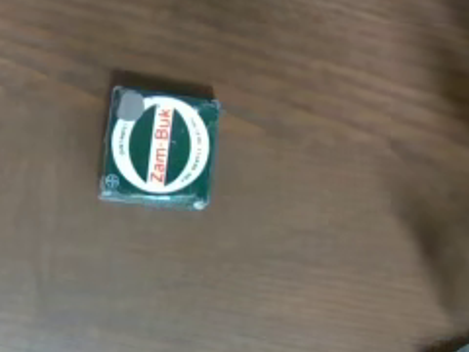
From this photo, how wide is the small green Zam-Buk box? It's about 2.4 inches across.
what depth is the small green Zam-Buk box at 14.3 inches from the camera.
